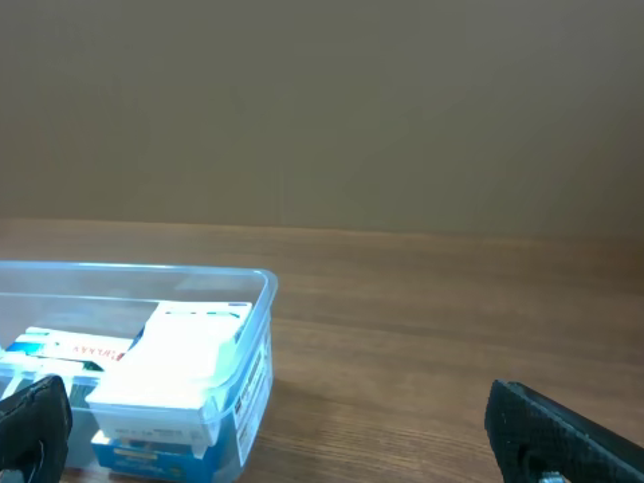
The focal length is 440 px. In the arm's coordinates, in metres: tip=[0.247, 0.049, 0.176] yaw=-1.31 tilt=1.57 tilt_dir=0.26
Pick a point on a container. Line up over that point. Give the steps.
Container: pixel (98, 299)
Going straight down, the gripper lands: below the image
Offset right in the image ≈ -0.189 m
Offset up in the image ≈ 0.267 m
Image right, in the arm's axes = (cos(yaw), sin(yaw)) = (cos(-1.31), sin(-1.31)) = (0.258, -0.966)
Image up, in the arm's axes = (-sin(yaw), cos(yaw)) = (0.966, 0.258)
Move = offset right * image right + offset up * image up = -0.189 * (0.258, -0.966) + 0.267 * (0.966, 0.258) = (0.209, 0.251) m
New position = tip + move = (0.247, 0.049) + (0.209, 0.251) = (0.456, 0.300) m
Distance to move = sqrt(0.209^2 + 0.251^2) = 0.327 m
Already lined up (within 0.02 m)? 0.327 >= 0.02, so no
